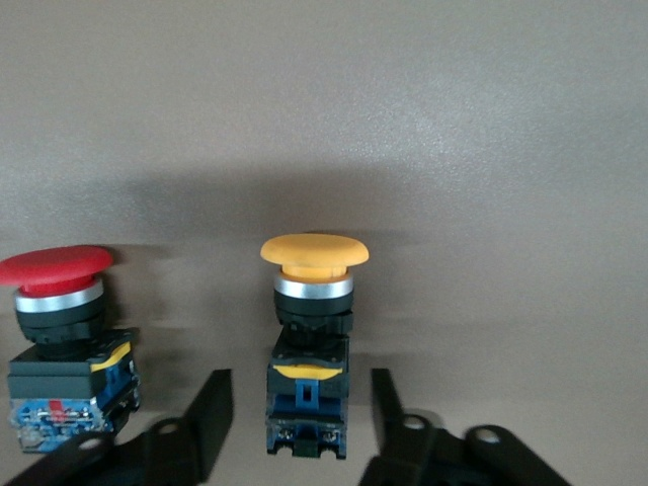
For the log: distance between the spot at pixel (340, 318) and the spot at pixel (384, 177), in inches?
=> The direct distance between the spot at pixel (340, 318) and the spot at pixel (384, 177) works out to 2.3 in.
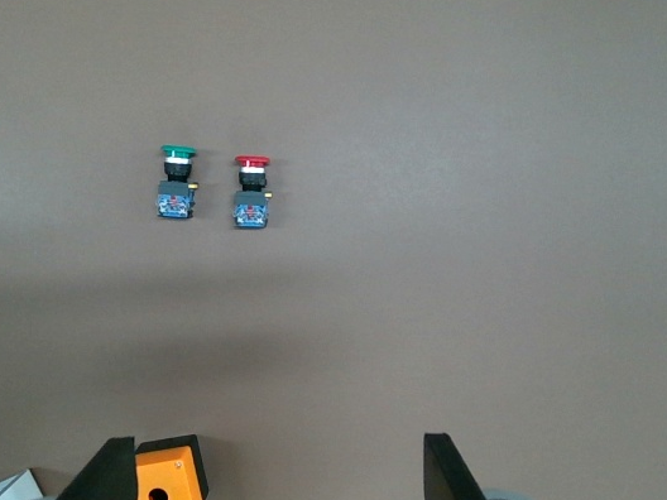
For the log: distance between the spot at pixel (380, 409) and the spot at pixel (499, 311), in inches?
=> The direct distance between the spot at pixel (380, 409) and the spot at pixel (499, 311) works out to 7.2 in.
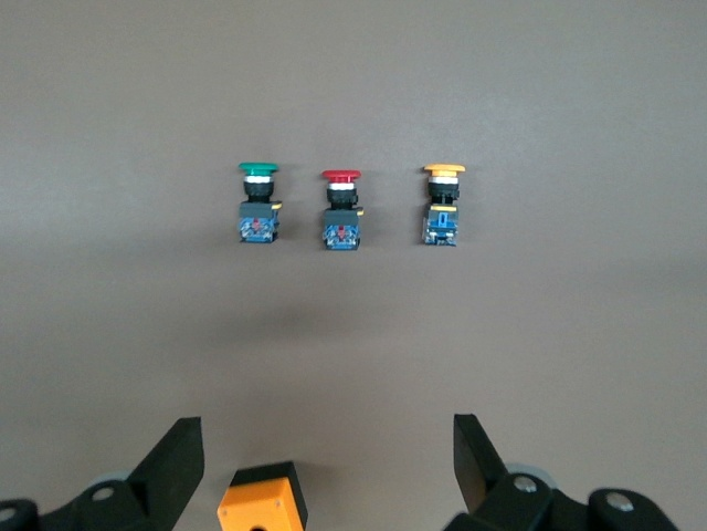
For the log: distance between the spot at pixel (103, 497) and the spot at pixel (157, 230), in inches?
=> The direct distance between the spot at pixel (103, 497) and the spot at pixel (157, 230) works out to 15.7 in.
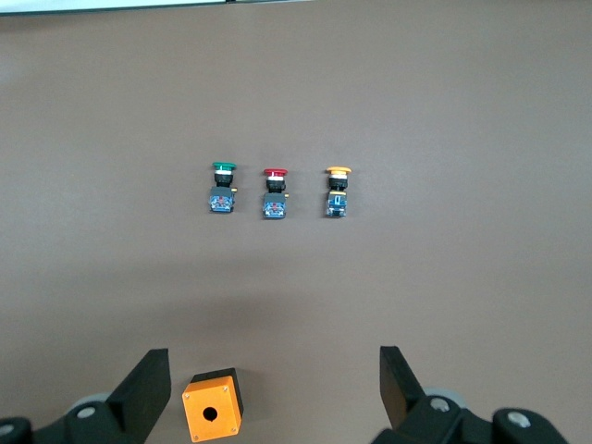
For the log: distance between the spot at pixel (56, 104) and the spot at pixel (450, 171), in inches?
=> The direct distance between the spot at pixel (56, 104) and the spot at pixel (450, 171) works out to 25.9 in.
